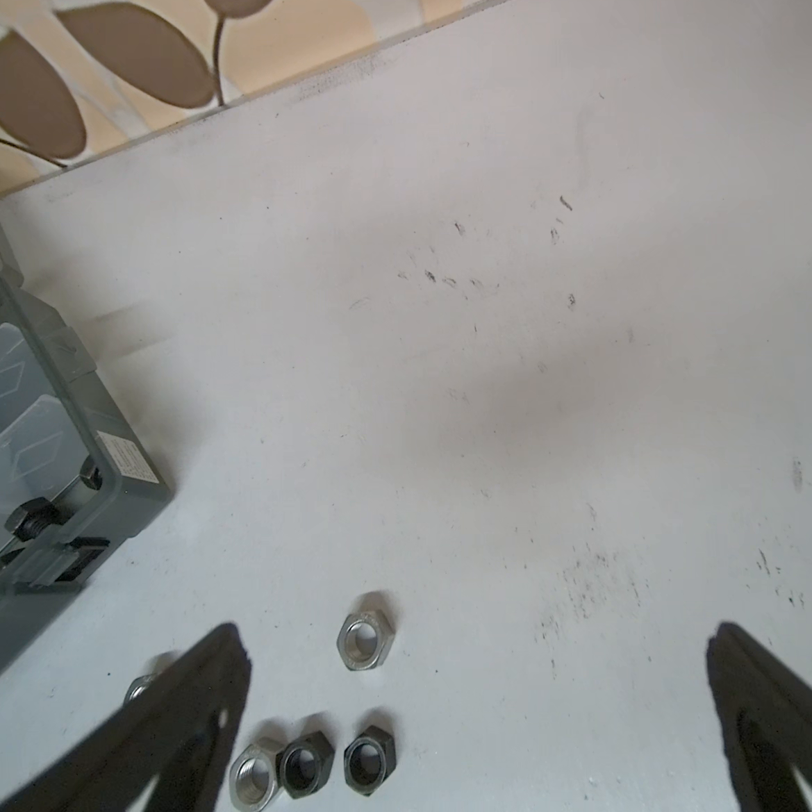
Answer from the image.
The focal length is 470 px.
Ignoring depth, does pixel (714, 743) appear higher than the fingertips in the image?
No
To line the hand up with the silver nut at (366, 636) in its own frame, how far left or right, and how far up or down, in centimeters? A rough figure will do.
Left 6 cm, down 13 cm
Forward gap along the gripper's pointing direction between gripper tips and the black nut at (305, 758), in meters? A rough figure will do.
0.06 m
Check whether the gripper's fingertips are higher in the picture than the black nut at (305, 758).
Yes
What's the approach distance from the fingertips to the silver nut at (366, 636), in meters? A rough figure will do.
0.10 m
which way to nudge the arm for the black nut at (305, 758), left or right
Left
